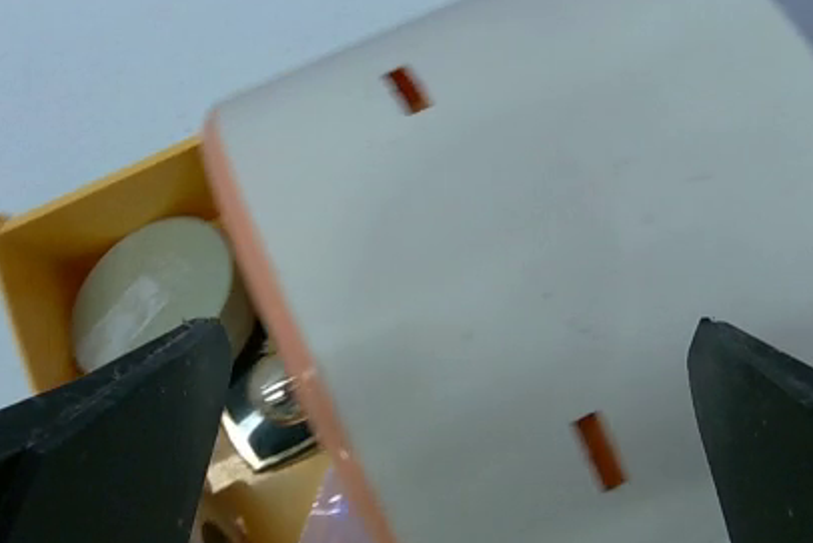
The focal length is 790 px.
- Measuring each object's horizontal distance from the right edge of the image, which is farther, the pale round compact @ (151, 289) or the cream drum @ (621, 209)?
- the pale round compact
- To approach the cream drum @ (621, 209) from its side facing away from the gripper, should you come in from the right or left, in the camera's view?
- right
